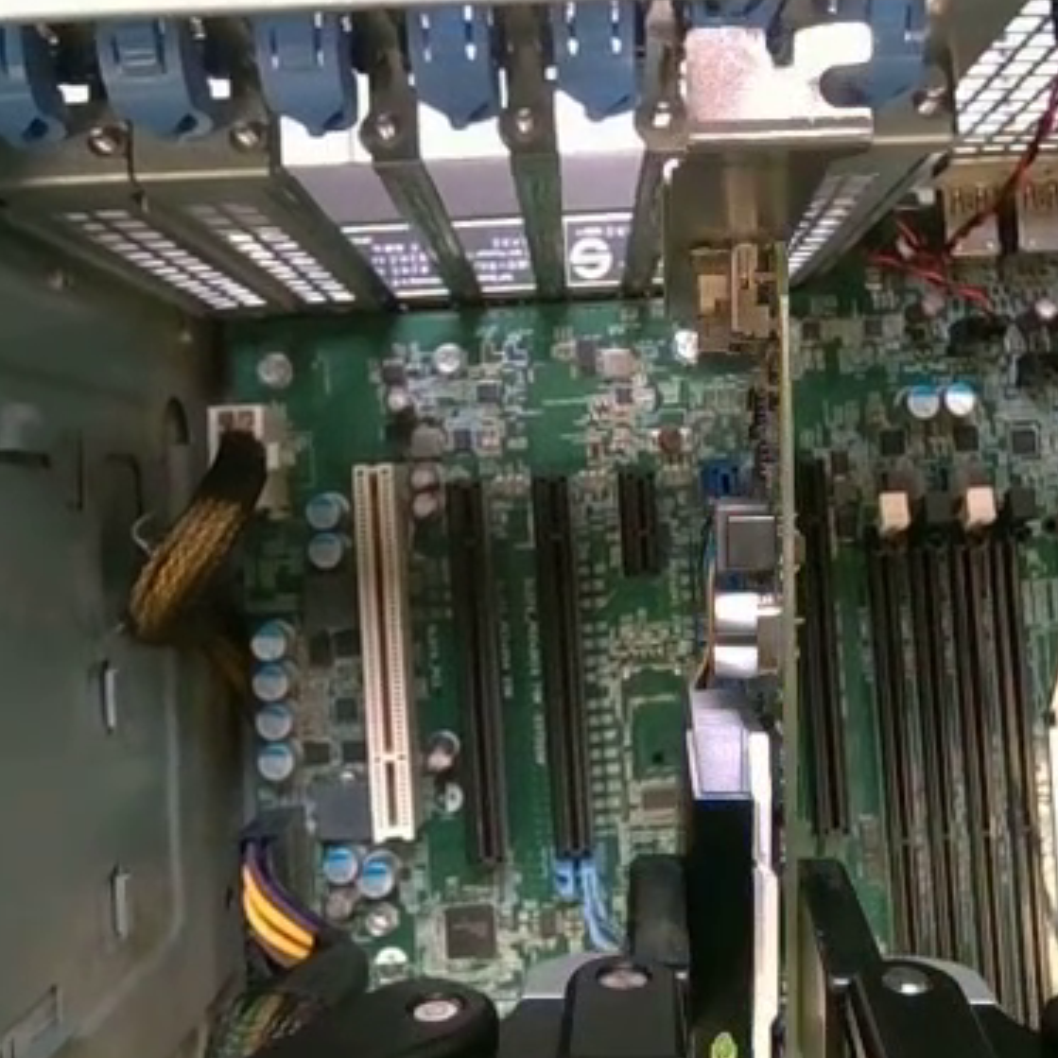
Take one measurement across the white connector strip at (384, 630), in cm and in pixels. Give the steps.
Physical span ≈ 8.5 cm
Opposite edges: (377, 463), (393, 837)
Span in the image = √((393 − 377)² + (837 − 463)²) = 374 px
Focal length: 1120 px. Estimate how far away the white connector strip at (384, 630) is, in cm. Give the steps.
Depth = focal length × physical span ÷ span in the image = 1120 × 8.5 ÷ 374 = 25.5 cm
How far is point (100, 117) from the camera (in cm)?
16.0
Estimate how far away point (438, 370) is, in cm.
27.4
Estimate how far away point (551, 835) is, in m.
0.27
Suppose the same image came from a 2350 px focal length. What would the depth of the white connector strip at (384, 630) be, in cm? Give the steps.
Depth = focal length × physical span ÷ span in the image = 2350 × 8.5 ÷ 374 = 53.4 cm
